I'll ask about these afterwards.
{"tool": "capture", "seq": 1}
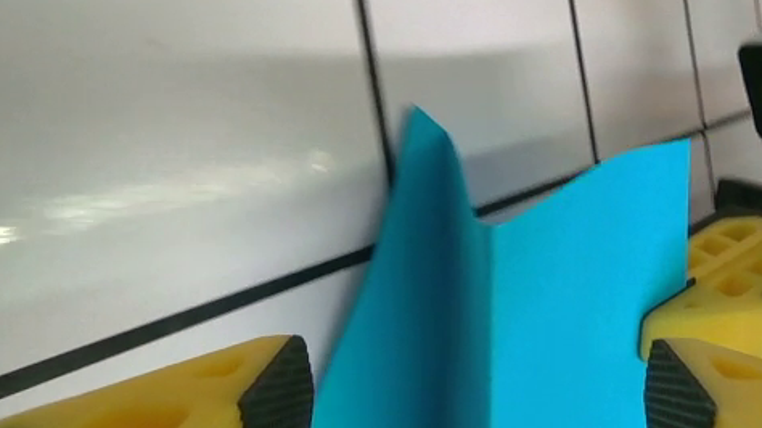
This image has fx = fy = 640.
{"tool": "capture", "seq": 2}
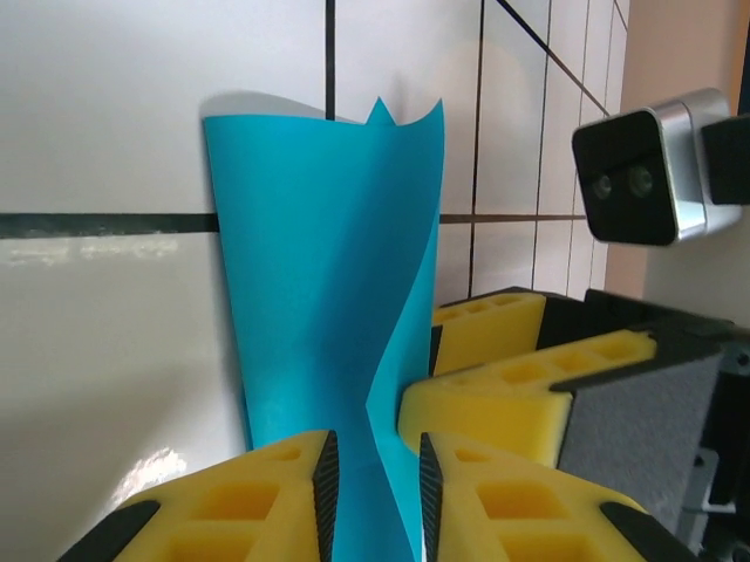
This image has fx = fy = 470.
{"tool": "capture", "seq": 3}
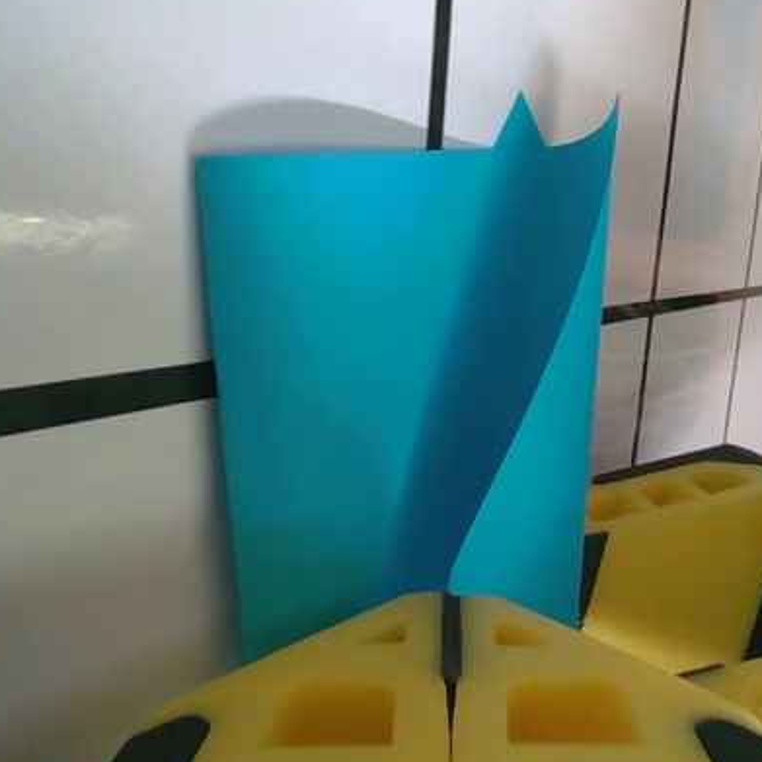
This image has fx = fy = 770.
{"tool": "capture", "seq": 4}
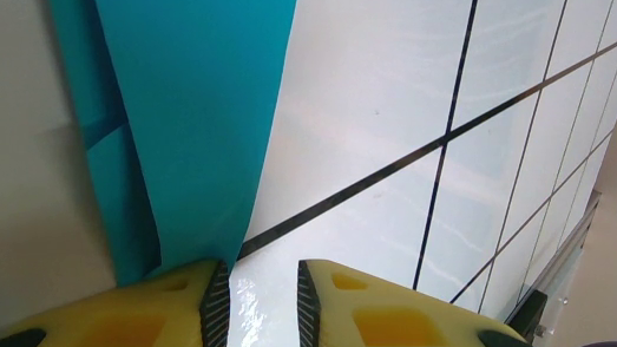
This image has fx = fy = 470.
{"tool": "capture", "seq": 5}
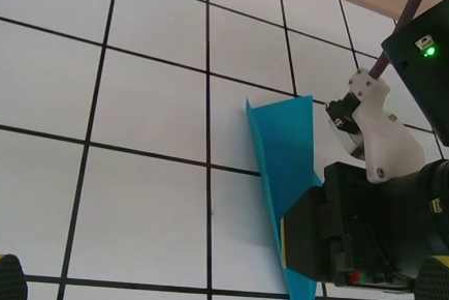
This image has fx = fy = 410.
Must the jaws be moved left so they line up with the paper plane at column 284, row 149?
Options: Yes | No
No
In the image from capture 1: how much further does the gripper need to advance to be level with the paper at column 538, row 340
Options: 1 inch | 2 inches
2 inches
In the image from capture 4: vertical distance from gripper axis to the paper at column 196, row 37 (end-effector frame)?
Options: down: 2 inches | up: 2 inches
up: 2 inches
